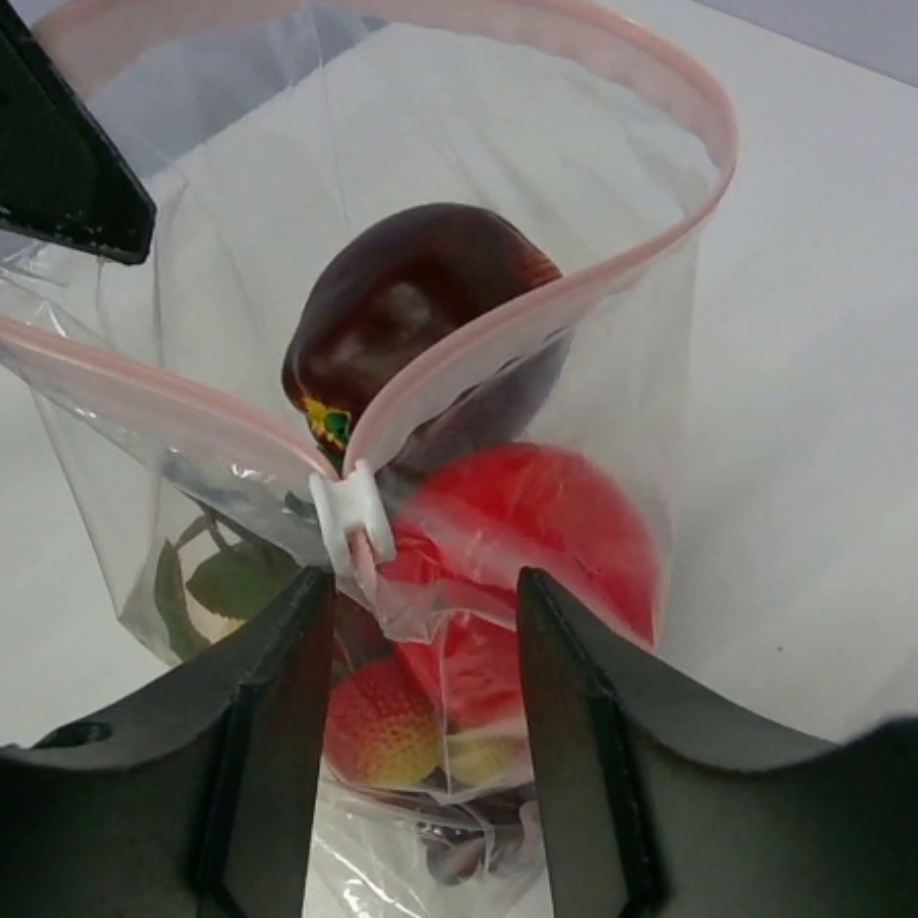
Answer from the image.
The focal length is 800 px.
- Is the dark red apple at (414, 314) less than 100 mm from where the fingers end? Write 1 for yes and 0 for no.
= 1
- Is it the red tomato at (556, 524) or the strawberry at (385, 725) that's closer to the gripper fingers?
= red tomato
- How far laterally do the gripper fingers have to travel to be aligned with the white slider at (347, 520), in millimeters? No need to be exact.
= 12 left
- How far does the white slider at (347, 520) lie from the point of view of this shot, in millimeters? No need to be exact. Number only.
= 133
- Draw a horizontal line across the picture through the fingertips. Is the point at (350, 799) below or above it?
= below
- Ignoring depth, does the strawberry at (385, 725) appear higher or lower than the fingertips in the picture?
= lower
